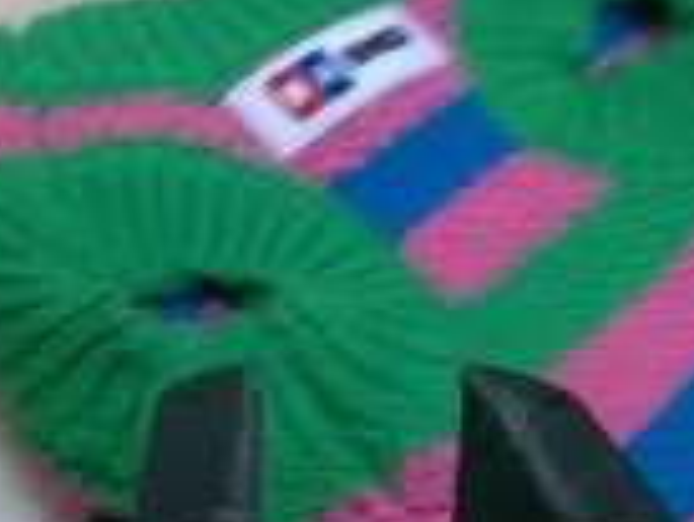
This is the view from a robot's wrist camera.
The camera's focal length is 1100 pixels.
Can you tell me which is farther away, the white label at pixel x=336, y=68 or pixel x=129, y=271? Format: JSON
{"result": "white label at pixel x=336, y=68"}
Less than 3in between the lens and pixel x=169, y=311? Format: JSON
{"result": false}
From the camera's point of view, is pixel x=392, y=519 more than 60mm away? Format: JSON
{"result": true}
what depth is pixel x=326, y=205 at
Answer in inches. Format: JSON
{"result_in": 6.5}
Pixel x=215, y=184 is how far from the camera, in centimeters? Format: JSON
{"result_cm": 15.8}
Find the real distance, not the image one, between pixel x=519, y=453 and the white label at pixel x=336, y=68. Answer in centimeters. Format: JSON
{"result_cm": 10.1}
